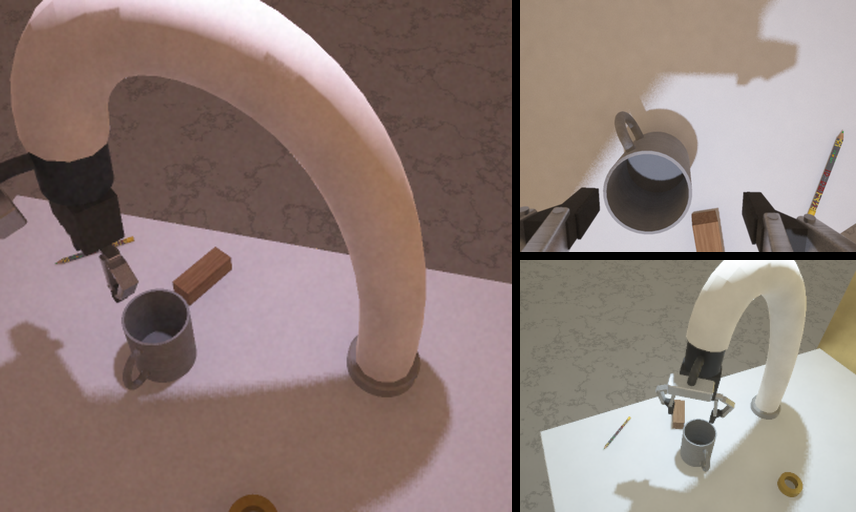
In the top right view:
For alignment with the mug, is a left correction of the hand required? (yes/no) Yes.
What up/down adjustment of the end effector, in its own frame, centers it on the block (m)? Down 0.123 meters.
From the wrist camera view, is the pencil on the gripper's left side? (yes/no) No.
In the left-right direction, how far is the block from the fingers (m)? Right 0.029 meters.
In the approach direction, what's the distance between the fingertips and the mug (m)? 0.173 meters.
